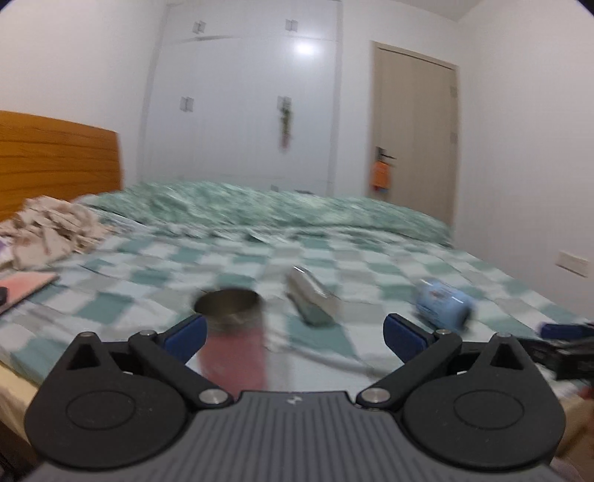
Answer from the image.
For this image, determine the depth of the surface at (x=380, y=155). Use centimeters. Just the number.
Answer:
220.6
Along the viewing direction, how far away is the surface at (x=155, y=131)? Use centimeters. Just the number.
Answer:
209.8
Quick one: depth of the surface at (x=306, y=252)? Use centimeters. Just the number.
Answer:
90.2
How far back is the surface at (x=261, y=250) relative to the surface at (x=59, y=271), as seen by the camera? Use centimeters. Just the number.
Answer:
36.0
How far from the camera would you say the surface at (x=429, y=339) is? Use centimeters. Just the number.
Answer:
9.8
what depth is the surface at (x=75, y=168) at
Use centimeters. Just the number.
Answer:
120.7
